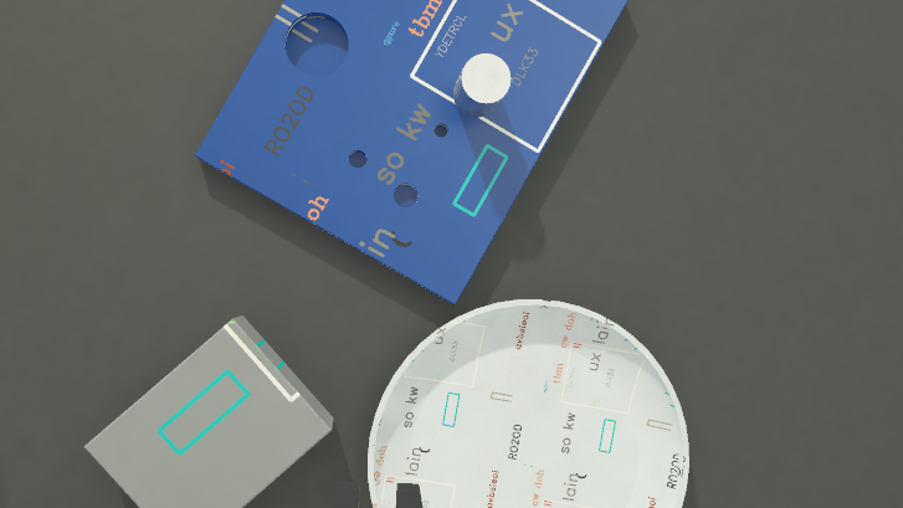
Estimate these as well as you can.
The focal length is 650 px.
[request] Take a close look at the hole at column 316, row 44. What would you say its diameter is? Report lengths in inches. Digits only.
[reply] 1.2
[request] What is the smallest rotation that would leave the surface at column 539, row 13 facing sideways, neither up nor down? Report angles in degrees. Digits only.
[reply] 90
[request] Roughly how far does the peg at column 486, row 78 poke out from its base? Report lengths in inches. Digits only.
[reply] 1.0
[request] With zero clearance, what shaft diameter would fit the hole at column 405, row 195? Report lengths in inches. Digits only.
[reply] 0.5
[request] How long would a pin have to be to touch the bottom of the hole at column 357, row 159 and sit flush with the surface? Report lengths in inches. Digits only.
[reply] 0.2
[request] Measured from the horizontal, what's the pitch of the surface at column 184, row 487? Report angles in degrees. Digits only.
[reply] 0
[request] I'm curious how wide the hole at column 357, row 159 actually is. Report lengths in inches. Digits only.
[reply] 0.3
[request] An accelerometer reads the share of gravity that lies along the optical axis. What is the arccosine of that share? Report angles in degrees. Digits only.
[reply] 8
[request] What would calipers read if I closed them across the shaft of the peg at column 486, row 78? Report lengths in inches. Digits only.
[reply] 0.8
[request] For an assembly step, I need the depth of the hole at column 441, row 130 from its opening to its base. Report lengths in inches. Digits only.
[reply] 0.2
